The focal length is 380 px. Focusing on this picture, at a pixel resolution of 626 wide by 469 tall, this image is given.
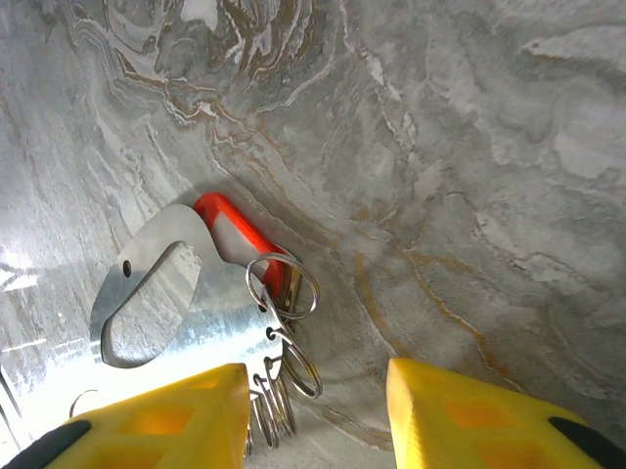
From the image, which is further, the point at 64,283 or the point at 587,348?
the point at 64,283

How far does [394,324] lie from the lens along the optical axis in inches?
3.88

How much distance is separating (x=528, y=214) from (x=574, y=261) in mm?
12

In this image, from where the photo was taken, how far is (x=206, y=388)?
0.077 metres

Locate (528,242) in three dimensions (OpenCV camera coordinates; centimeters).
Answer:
(4.5, 0.2, 7.9)

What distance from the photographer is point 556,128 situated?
75 mm

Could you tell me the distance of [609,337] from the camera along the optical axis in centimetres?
7.2

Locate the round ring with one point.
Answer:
(284, 283)

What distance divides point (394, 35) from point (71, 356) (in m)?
0.238

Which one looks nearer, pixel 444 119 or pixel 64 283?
pixel 444 119

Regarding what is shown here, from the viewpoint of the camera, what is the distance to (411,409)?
73 millimetres

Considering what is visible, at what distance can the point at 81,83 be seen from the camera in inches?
7.42

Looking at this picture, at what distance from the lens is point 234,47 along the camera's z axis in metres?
0.125

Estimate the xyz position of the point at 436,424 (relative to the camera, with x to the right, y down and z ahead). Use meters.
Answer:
(0.020, 0.031, 0.063)

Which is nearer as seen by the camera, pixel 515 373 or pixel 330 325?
pixel 515 373

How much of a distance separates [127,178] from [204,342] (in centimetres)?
8.2

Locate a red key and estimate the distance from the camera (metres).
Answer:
(245, 239), 0.127 metres

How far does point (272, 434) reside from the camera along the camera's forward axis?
128 millimetres

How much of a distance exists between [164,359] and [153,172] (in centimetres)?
7.9
